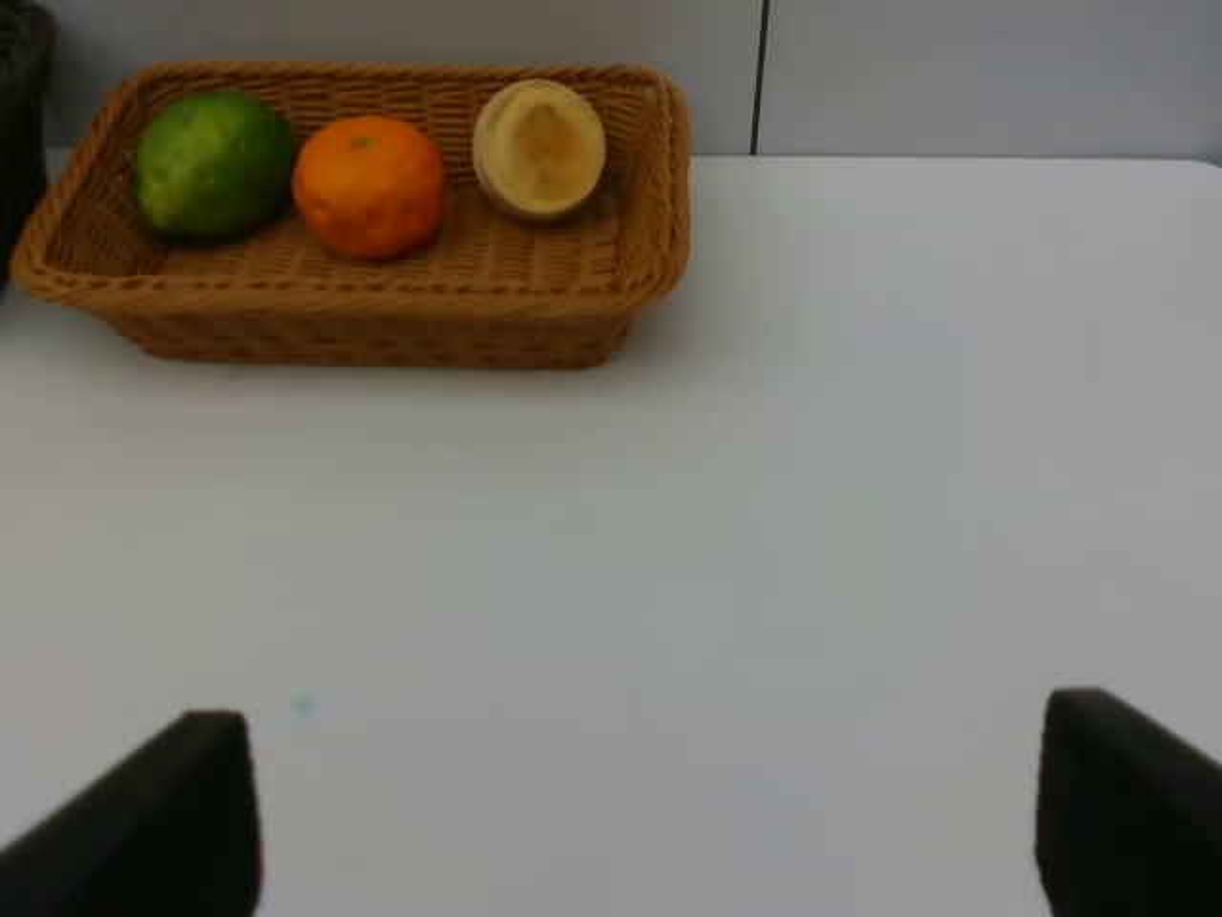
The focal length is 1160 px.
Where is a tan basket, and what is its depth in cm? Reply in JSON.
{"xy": [384, 316], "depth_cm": 54.1}
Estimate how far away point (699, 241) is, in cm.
67.5
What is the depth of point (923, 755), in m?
0.441
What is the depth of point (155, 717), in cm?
44.8
